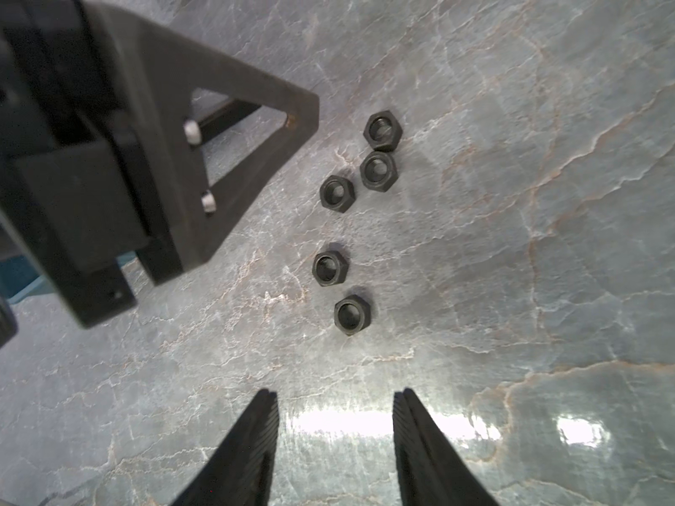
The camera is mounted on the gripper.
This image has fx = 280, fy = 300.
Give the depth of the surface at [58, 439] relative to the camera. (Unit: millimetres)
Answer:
327 millimetres
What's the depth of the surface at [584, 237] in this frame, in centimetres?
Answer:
13.9 centimetres
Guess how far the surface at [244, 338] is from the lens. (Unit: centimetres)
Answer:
22.0 centimetres
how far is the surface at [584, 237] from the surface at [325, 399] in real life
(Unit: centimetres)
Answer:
16.8 centimetres
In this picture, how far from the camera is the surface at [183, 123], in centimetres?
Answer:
6.9 centimetres
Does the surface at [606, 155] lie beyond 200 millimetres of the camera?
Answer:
no
